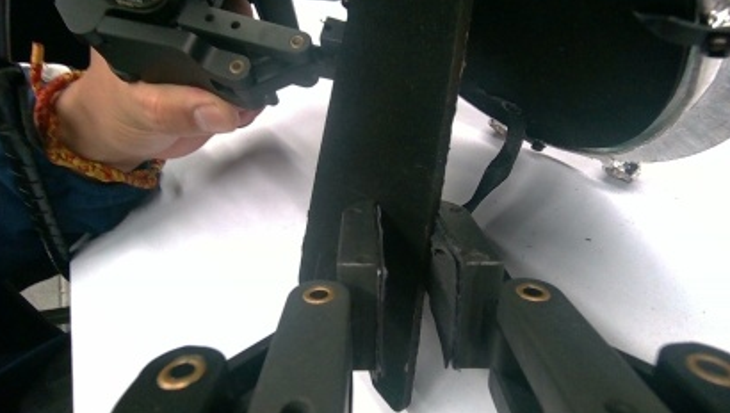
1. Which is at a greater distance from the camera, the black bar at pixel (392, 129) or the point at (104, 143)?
The point at (104, 143) is further away.
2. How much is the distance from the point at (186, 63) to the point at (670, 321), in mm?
It's about 180mm.
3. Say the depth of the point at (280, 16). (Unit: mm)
I'd say 194mm.
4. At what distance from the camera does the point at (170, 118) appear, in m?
It's about 0.161m away.
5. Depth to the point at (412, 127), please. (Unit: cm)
Around 8.3cm.
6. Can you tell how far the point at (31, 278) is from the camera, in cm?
The camera is 27.7cm from the point at (31, 278).
